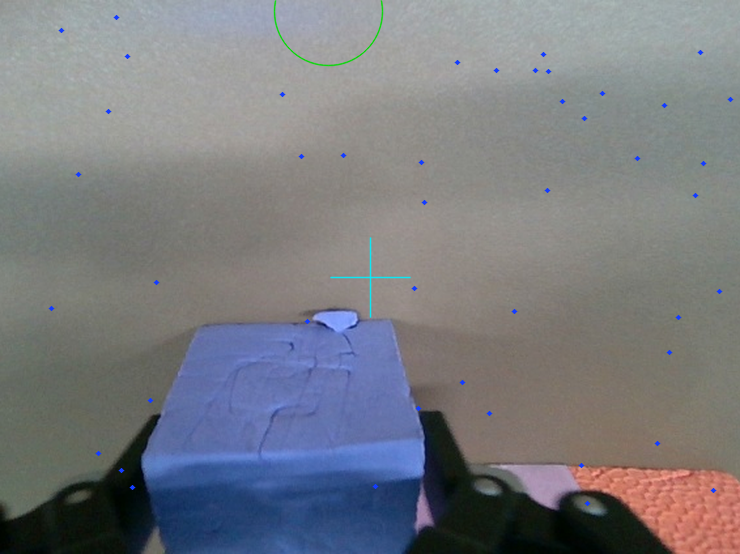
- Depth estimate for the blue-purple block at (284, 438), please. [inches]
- 4.5 inches
